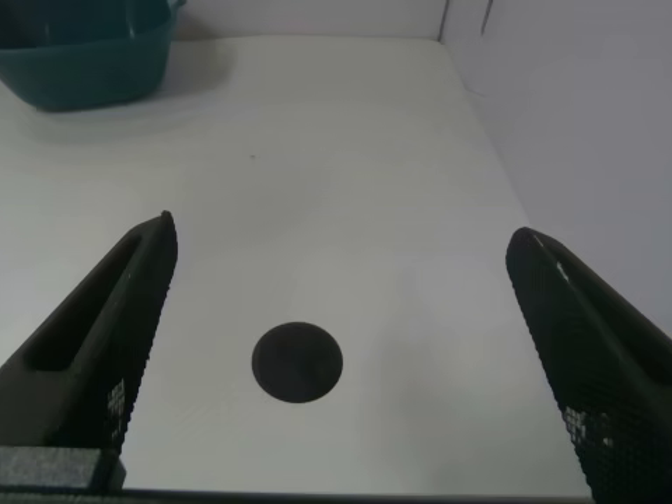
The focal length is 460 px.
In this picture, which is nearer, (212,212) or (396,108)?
(212,212)

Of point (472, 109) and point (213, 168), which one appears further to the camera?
point (472, 109)

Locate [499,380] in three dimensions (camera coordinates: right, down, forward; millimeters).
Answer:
(104, 82, 299)

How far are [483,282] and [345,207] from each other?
0.437ft

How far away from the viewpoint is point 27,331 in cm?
29.5

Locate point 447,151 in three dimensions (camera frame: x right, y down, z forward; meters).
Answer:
(0.115, -0.104, 0.484)

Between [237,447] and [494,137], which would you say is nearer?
[237,447]

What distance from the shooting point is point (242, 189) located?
0.419m

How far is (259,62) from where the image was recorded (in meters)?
0.613

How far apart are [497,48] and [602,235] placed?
0.258 metres

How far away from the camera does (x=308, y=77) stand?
58.7 centimetres

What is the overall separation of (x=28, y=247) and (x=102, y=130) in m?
0.181

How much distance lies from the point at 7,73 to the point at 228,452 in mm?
427

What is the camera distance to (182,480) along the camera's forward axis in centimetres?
23.8

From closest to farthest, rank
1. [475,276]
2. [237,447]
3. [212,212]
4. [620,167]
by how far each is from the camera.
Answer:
[237,447], [620,167], [475,276], [212,212]

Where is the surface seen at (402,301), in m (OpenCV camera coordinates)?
(0.048, 0.037, 0.339)

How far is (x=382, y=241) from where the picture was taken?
382 mm

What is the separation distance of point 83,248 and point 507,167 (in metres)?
0.396

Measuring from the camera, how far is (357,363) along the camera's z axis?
299mm

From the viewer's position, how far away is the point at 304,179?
435 mm

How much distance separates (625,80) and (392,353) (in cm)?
23.0

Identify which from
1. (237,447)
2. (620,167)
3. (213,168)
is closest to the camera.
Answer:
(237,447)

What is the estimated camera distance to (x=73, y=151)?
44.6cm
